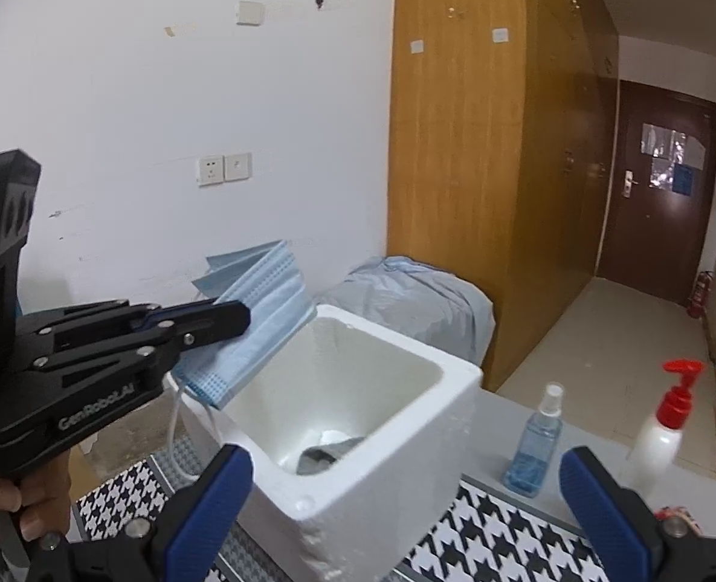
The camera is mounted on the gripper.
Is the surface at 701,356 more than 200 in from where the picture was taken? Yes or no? no
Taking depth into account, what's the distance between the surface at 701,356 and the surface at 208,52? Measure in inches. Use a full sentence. The segment joining the surface at 701,356 and the surface at 208,52 has a length of 125.5 in.
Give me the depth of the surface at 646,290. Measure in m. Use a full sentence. Relative to the camera, the surface at 646,290 sits at a depth of 2.781 m.
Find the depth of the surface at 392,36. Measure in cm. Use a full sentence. Measured from the camera, the surface at 392,36 is 132.7 cm away.
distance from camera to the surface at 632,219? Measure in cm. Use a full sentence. In camera coordinates, the surface at 632,219 has a depth of 274.1 cm.
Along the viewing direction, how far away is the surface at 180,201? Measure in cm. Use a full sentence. In this image, the depth of the surface at 180,201 is roughly 97.7 cm.
